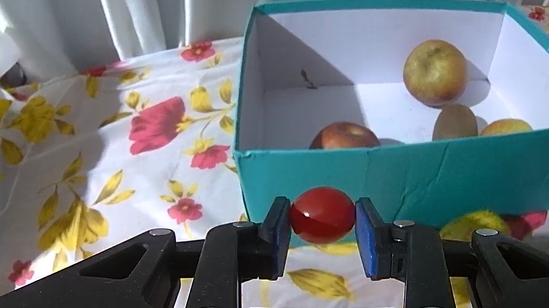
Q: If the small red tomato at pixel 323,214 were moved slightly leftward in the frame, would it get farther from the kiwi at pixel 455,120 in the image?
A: Yes
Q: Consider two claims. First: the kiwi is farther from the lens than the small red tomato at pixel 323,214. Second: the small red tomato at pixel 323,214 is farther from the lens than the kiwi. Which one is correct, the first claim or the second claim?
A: The first claim
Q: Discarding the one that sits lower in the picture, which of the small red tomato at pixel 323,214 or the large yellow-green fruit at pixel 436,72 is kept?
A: The large yellow-green fruit
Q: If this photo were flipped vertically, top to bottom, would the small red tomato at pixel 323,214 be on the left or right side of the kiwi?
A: Left
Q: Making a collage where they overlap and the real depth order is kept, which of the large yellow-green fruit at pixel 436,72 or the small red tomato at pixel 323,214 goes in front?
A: The small red tomato
